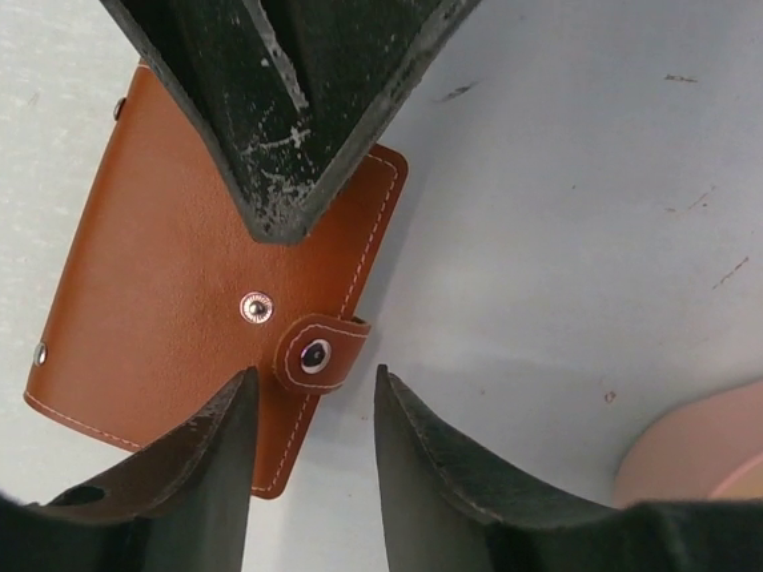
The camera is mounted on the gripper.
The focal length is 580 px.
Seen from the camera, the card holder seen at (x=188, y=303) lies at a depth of 155 mm.
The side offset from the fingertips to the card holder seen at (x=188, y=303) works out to 34 mm to the left.
